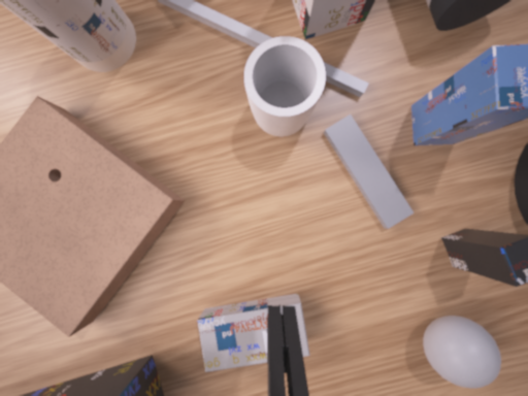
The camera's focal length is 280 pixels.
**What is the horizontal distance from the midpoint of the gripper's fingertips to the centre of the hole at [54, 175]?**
16.9 cm

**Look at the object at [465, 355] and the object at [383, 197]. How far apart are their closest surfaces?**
7.0 cm

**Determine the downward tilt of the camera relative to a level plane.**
87°

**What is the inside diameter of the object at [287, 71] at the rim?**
3.8 cm

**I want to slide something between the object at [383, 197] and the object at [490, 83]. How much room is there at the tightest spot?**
3.0 cm

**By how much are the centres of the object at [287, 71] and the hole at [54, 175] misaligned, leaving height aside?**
16.8 cm

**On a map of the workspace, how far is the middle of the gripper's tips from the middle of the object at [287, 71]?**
12.4 cm

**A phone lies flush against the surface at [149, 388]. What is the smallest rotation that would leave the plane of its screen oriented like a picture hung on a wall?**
0°

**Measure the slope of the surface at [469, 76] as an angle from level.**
90°

